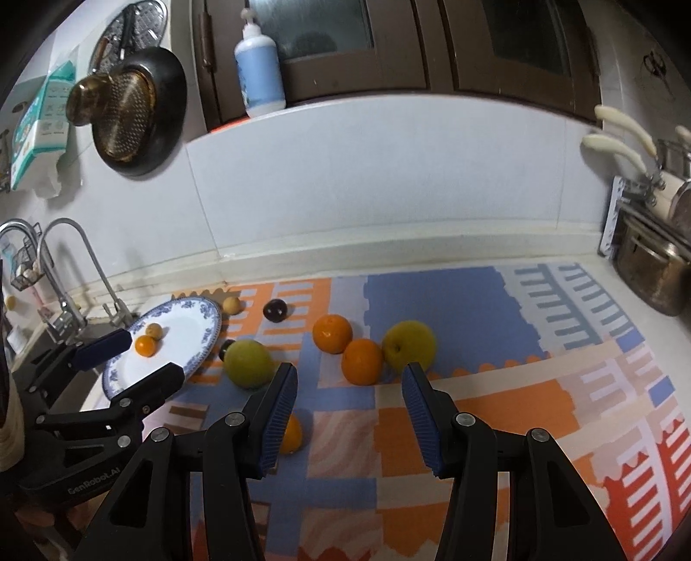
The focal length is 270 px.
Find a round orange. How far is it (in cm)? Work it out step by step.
Location: (332, 332)
Edges: (312, 334), (352, 334)
Size in pixels = 352 - 312 = 40 px
Real size ~ 3.9 cm
Depth = focal length * real size / size in pixels = 270 * 3.9 / 40 = 26.3 cm
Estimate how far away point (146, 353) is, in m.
0.281
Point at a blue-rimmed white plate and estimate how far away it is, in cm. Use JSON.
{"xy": [190, 322], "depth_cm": 33.6}
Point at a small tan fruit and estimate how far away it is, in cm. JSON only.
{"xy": [231, 304], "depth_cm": 33.4}
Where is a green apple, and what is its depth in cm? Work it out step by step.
Location: (409, 341)
Edges: (382, 349), (435, 343)
Size in pixels = sqrt((435 - 382)**2 + (349 - 343)**2) = 53 px
Real size ~ 4.5 cm
Depth = focal length * real size / size in pixels = 270 * 4.5 / 53 = 22.9 cm
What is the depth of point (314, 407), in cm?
21.7
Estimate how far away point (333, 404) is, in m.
0.218
